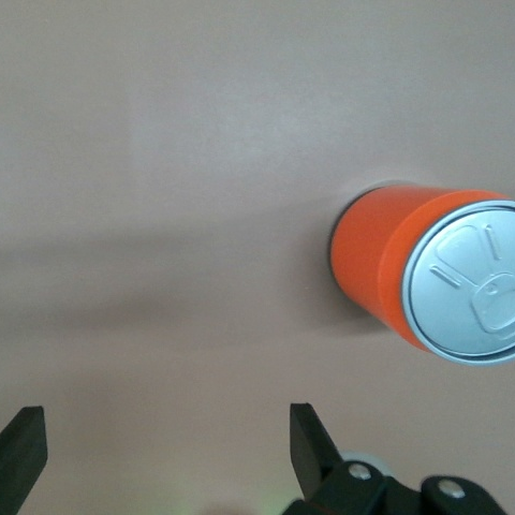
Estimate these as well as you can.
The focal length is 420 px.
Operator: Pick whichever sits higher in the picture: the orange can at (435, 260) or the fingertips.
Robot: The orange can at (435, 260).
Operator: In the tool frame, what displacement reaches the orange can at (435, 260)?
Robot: 0.241m to the right; 0.032m up; 0.233m forward.
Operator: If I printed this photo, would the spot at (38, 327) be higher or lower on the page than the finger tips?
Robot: Higher.
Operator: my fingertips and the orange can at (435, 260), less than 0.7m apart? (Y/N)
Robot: Y.
